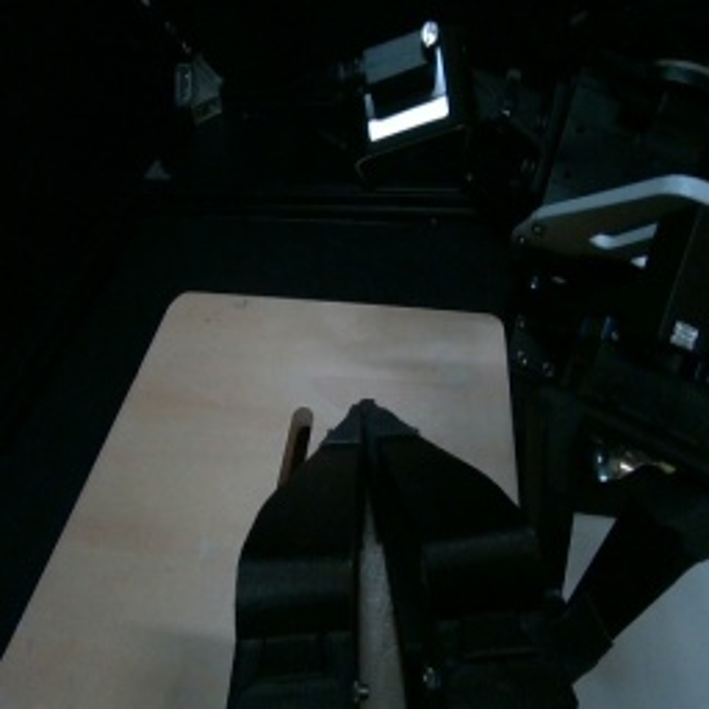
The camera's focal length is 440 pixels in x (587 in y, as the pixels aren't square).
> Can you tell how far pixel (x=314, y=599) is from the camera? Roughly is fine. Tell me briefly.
In camera coordinates, pixel (x=314, y=599) has a depth of 7 cm.
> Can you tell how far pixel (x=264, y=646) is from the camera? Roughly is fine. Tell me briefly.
In camera coordinates, pixel (x=264, y=646) has a depth of 7 cm.
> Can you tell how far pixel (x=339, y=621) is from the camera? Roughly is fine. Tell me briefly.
In camera coordinates, pixel (x=339, y=621) has a depth of 7 cm.
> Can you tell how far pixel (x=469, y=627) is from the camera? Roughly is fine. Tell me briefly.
In camera coordinates, pixel (x=469, y=627) has a depth of 7 cm.
